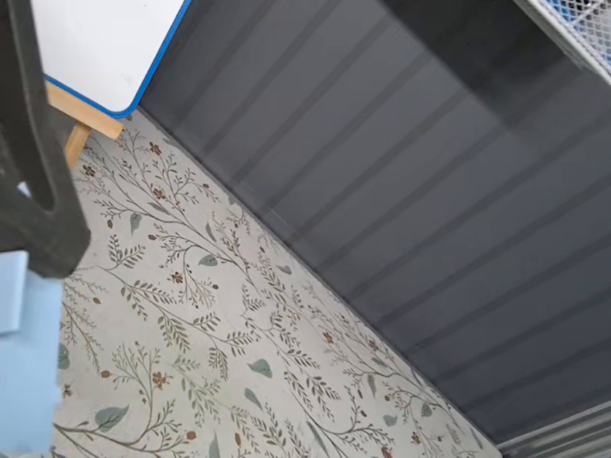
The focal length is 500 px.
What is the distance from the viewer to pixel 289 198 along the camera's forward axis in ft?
2.315

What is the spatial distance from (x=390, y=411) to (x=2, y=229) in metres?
0.631

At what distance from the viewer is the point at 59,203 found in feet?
0.349

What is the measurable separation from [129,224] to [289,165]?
0.854 ft

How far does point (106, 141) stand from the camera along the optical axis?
546 millimetres

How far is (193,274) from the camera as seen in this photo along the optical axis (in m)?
0.524

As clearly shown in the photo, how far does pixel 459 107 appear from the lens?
0.640 meters

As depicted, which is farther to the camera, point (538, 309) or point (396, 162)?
point (538, 309)

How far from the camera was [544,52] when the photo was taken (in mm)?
609

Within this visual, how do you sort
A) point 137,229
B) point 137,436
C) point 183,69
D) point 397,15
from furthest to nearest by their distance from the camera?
point 183,69 → point 397,15 → point 137,229 → point 137,436

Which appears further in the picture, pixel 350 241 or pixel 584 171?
pixel 350 241

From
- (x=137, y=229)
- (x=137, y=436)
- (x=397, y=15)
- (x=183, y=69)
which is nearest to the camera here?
(x=137, y=436)

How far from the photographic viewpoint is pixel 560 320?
2.440 feet

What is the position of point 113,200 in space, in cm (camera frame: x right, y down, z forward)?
(-20.4, -2.9, 49.6)

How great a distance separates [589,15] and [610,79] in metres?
0.053

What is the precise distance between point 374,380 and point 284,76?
37.4 cm

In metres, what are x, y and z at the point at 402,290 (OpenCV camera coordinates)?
(0.118, 0.077, 0.748)

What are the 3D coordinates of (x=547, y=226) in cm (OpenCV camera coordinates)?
(26.7, -0.4, 69.2)

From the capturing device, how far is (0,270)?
94 mm

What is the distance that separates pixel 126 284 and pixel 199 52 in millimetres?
328

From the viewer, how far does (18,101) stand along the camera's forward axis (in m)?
0.097

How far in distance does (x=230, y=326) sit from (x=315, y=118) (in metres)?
0.279

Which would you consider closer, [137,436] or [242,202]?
[137,436]
